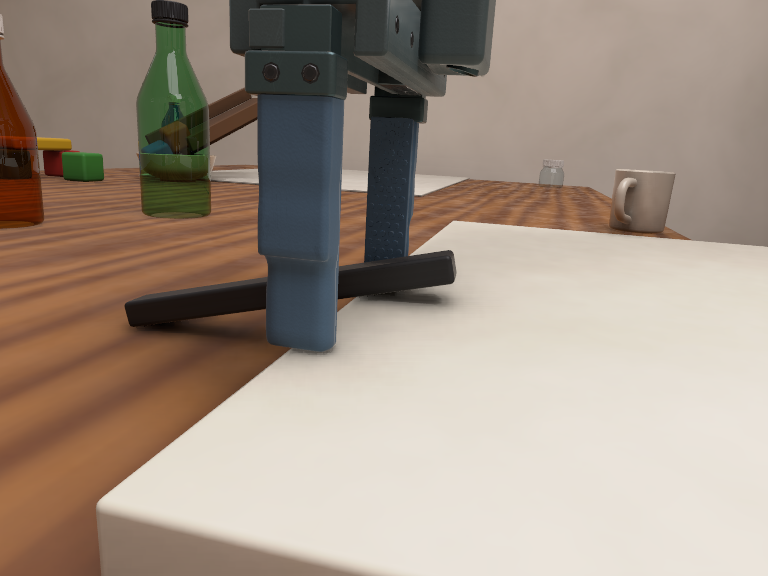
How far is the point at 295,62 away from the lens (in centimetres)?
14.5

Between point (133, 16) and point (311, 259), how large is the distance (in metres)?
2.57

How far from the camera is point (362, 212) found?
2.505 feet

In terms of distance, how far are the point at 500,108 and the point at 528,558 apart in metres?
2.07

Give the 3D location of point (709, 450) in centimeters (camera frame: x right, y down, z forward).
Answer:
(7.2, 3.6, 12.4)

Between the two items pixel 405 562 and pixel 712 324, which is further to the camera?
pixel 712 324

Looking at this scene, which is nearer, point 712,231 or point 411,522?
point 411,522

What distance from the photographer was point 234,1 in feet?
0.51

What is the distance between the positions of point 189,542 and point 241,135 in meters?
2.33

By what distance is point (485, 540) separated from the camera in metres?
0.09

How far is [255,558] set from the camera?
8.9 cm

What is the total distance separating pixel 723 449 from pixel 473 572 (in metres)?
0.07

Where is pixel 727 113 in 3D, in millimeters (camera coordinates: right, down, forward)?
(1124, -571, 1831)

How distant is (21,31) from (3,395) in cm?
287.6

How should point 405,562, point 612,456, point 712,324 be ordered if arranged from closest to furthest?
point 405,562, point 612,456, point 712,324

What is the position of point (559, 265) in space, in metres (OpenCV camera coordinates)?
(0.103, -0.013, 0.329)

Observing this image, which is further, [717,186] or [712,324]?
[717,186]

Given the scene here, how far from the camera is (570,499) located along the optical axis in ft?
0.34

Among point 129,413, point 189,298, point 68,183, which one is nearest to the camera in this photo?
point 129,413

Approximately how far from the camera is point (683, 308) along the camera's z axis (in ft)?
0.81

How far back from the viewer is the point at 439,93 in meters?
0.24

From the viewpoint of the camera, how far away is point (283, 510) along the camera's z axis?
0.10 m

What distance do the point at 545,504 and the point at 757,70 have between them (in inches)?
85.54
